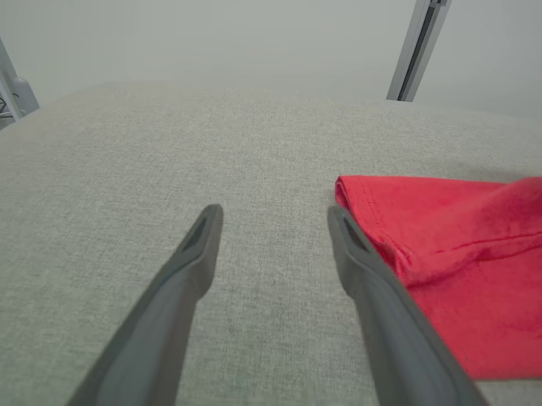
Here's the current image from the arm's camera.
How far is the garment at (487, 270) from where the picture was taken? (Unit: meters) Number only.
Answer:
0.157
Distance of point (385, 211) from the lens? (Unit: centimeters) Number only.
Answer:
18.2
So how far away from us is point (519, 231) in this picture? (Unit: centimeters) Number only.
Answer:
16.6
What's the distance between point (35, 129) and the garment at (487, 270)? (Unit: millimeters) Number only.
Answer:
424
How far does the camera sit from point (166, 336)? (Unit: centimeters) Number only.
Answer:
6.5
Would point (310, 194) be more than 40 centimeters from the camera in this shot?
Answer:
nope
